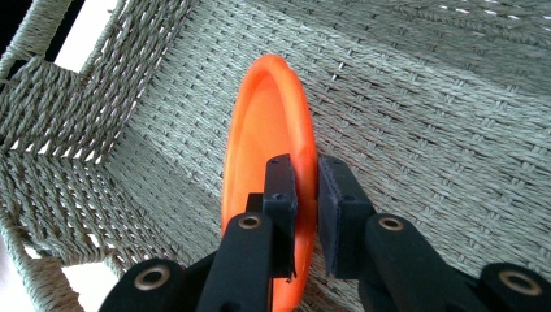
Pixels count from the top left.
depth of the spot at pixel 308,237: 9 centimeters
the spot at pixel 173,176 depth estimate: 27 centimeters
deeper object, the spot at pixel 428,122 vs the spot at pixel 179,92: the spot at pixel 179,92
depth to the spot at pixel 120,224: 23 centimeters
estimated depth of the spot at pixel 399,122: 19 centimeters
camera range to the spot at pixel 24,30: 21 centimeters
